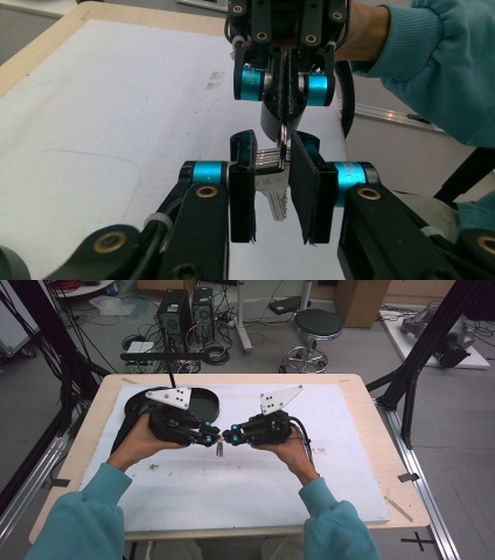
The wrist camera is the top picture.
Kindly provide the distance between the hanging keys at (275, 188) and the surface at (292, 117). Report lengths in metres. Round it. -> 0.04
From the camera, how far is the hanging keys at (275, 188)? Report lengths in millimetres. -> 126
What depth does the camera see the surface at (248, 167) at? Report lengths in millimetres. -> 81
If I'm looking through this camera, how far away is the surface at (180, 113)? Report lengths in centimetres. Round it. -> 38
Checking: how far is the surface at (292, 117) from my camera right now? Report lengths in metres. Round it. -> 0.12
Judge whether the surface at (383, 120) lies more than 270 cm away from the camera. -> Nope
